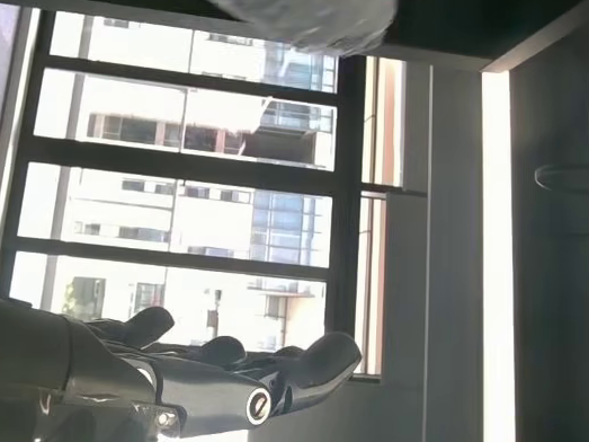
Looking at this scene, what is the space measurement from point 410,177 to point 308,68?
0.94 metres

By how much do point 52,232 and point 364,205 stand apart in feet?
6.11

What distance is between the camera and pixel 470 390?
8.671 feet

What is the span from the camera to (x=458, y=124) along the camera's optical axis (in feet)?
9.60

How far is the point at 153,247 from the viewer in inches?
109.03

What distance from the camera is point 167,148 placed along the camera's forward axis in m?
2.88

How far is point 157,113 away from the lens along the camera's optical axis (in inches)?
114.18

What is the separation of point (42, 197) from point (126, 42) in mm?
1112

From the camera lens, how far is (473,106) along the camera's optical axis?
2962 mm

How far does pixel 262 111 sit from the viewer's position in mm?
3032

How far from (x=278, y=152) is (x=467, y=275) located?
1.27 m

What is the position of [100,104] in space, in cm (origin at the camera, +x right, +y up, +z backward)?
(-118.3, 71.5, -283.0)

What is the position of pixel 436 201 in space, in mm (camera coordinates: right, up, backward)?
(771, 109, -2818)

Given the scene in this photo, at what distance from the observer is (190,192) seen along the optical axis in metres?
2.86

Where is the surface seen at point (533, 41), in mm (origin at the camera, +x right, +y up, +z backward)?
(269, 205, -594)

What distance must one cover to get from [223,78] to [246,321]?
1.51m

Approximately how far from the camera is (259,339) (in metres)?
2.79

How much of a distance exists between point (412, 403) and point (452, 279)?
0.71 m
